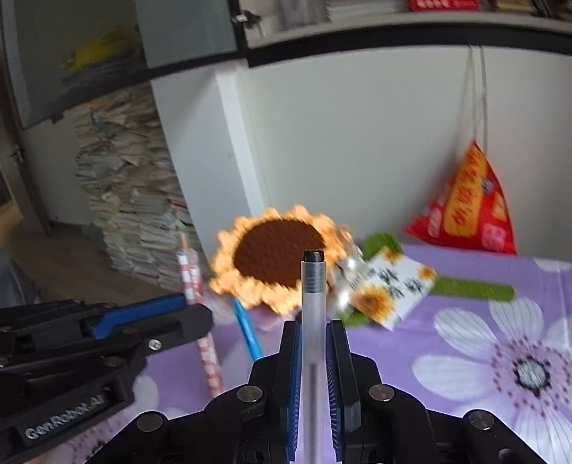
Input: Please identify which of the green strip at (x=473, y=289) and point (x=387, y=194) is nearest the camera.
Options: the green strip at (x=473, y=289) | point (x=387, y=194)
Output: the green strip at (x=473, y=289)
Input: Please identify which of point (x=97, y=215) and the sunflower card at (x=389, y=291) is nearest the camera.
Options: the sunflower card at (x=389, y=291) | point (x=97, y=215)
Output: the sunflower card at (x=389, y=291)
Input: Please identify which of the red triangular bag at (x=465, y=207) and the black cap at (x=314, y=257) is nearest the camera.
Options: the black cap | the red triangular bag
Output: the black cap
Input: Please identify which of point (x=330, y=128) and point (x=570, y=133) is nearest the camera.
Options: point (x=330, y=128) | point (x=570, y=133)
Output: point (x=570, y=133)
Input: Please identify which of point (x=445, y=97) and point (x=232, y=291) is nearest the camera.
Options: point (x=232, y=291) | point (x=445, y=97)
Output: point (x=232, y=291)
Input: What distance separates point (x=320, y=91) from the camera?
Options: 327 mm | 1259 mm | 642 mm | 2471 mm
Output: 642 mm
